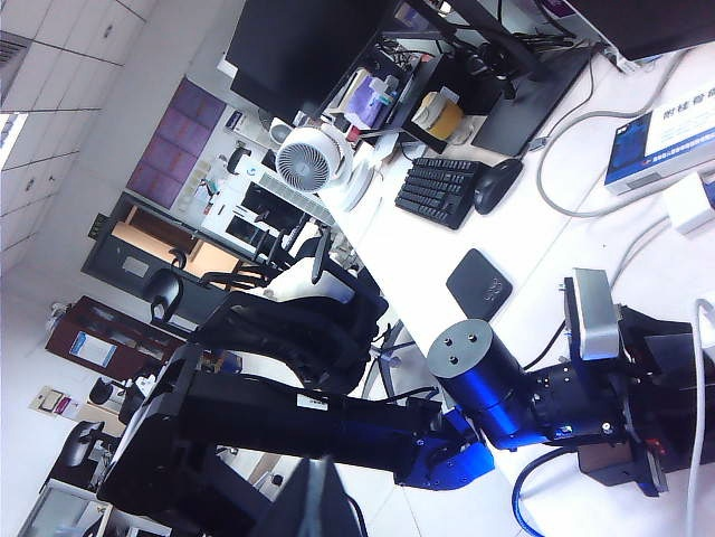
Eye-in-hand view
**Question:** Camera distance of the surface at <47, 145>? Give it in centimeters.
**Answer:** about 439.8 centimeters

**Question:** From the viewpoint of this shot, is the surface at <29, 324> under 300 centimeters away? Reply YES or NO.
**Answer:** NO

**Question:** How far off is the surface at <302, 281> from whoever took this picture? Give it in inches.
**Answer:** about 74.1 inches

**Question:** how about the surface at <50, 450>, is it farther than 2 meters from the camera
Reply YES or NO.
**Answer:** YES

